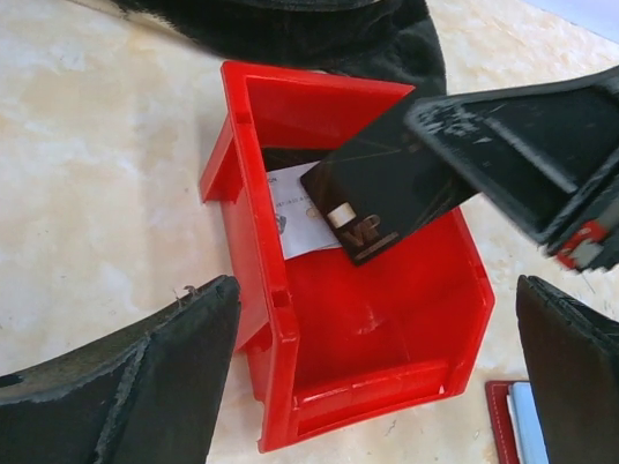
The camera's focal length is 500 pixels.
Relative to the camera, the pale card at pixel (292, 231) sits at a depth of 29 centimeters.
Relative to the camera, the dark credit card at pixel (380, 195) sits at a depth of 23 centimeters.
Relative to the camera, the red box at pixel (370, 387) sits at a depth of 24 centimeters.
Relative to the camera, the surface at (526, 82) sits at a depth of 51 centimeters.
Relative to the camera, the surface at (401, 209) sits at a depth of 22 centimeters.
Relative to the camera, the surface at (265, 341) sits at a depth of 23 centimeters.
